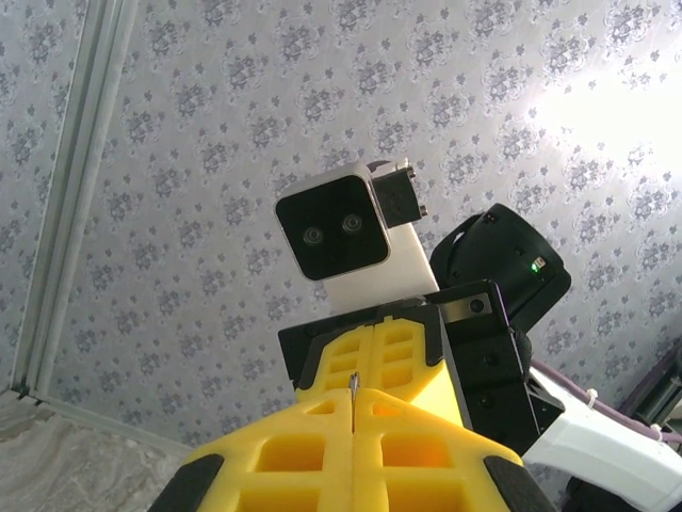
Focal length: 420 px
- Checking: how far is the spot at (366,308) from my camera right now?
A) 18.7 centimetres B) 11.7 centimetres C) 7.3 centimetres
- A) 18.7 centimetres
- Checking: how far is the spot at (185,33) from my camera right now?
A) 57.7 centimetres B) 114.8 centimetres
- A) 57.7 centimetres
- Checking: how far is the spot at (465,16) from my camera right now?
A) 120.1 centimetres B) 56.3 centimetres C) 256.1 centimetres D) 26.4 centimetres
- B) 56.3 centimetres
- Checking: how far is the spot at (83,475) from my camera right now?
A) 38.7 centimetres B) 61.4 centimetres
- B) 61.4 centimetres
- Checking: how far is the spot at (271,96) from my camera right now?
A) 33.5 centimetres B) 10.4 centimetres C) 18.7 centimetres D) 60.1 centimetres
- D) 60.1 centimetres
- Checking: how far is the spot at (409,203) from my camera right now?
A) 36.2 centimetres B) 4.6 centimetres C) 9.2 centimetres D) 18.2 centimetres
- D) 18.2 centimetres
